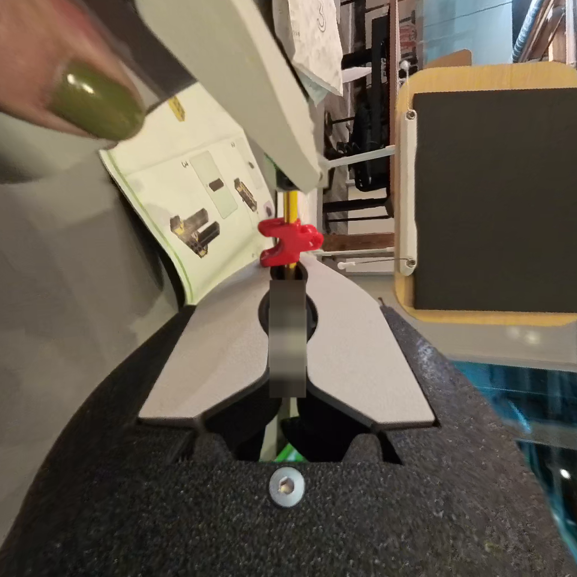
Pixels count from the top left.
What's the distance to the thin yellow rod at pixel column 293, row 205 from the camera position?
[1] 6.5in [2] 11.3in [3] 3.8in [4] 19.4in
3
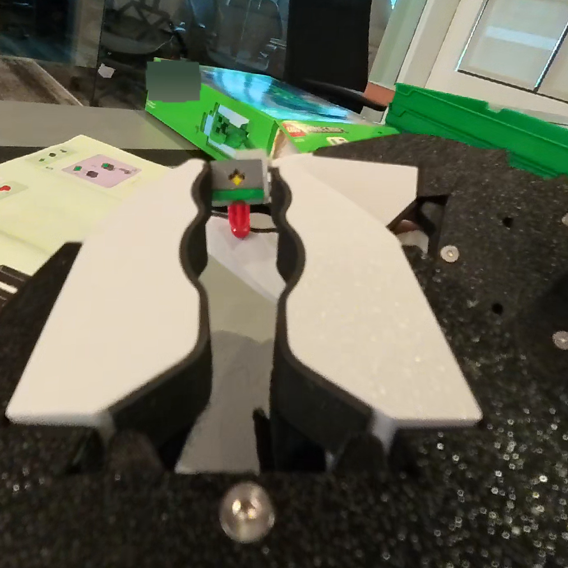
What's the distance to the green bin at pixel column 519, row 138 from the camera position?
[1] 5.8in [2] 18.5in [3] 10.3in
2
